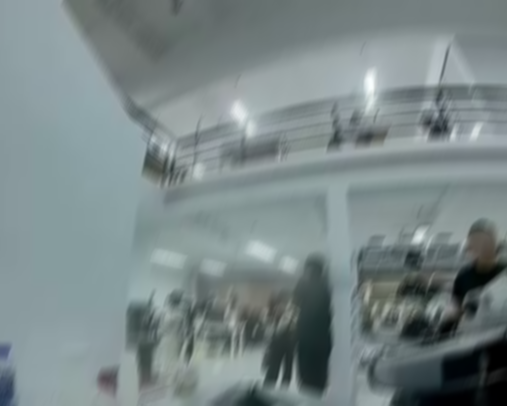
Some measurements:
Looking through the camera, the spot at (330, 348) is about 2.16 m away.
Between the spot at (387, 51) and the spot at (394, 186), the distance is 3.47 m.
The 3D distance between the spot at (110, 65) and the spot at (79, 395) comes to 6.09 m.
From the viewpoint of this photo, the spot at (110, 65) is 4.78 m away.
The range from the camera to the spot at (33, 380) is 0.58 m.
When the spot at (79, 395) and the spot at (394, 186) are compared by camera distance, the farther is the spot at (394, 186).
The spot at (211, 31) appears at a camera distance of 4.40 m.
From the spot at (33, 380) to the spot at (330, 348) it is 2.41 m.
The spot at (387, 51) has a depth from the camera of 4.39 m.
